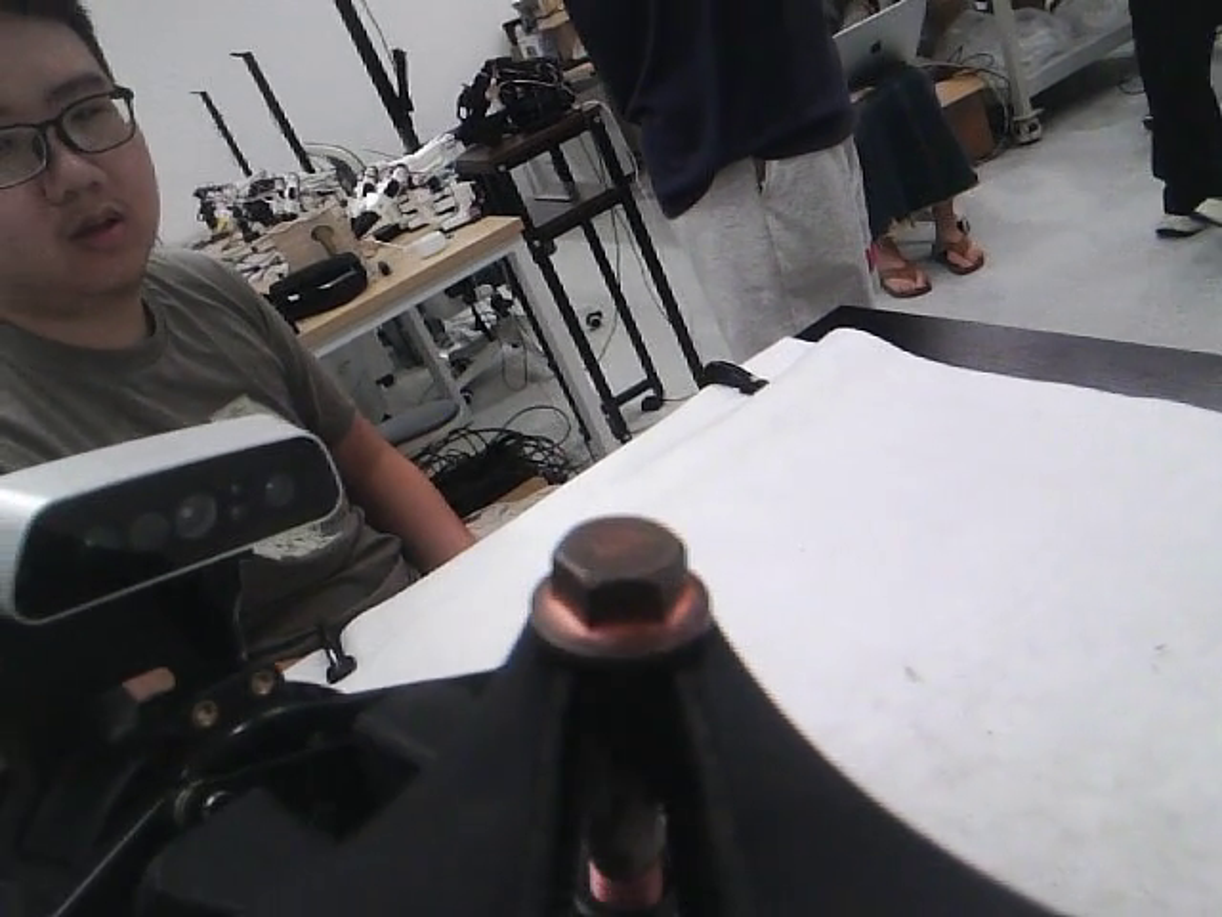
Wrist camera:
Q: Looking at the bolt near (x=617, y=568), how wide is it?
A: 1.5 centimeters
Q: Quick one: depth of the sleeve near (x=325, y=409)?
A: 108.7 centimeters
